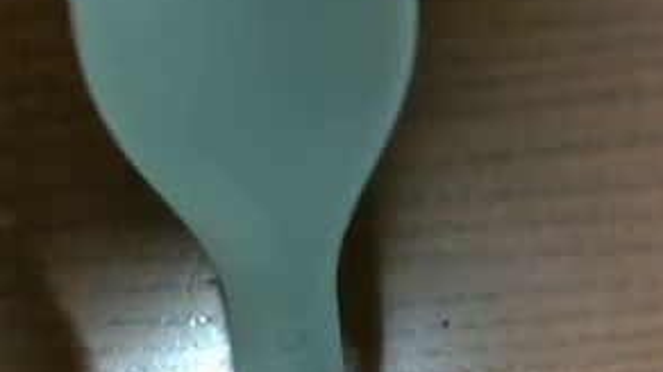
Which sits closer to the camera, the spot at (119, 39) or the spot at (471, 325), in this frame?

The spot at (119, 39).

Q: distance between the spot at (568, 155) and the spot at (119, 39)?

Around 55 millimeters.

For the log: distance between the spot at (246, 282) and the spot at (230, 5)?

Around 31 millimeters.

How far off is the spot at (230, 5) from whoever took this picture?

Around 71 millimeters.

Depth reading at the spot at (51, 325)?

Around 88 millimeters.

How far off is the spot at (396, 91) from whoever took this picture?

Around 79 millimeters.

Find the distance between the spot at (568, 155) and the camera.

Around 94 millimeters.

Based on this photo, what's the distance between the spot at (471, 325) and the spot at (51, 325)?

Around 55 millimeters.

